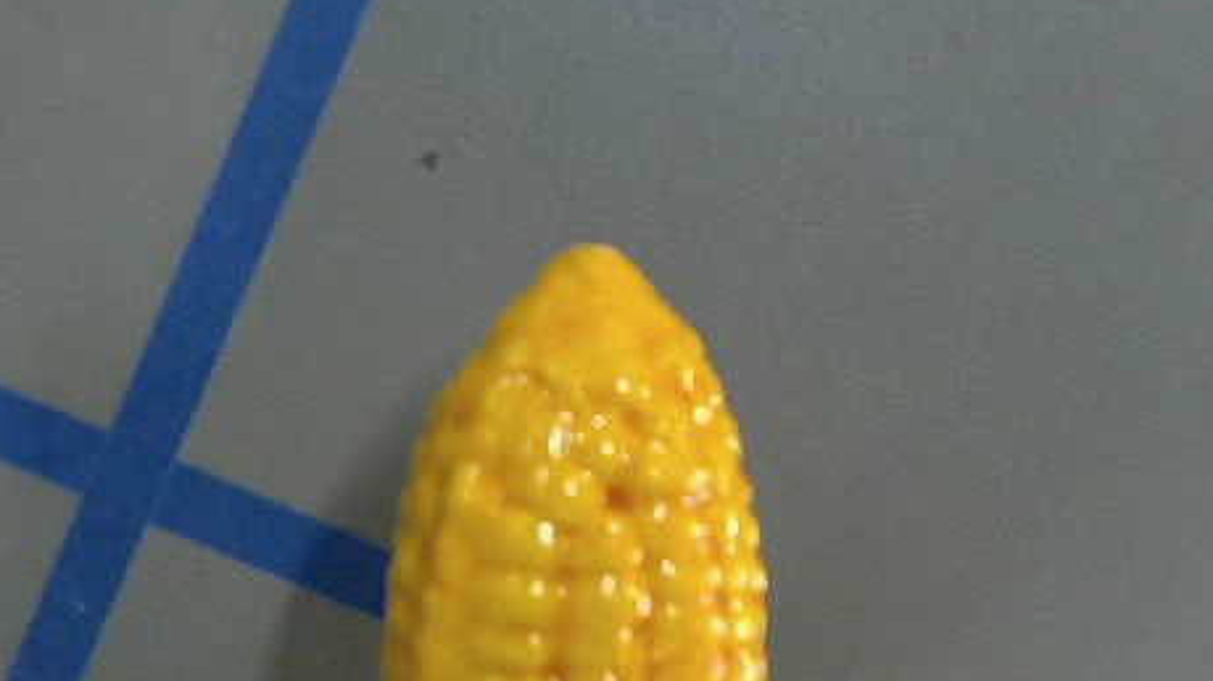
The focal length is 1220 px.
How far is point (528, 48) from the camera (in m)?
0.165
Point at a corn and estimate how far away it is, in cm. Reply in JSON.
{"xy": [576, 634], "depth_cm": 12.2}
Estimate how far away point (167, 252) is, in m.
0.168
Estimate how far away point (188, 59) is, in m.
0.165
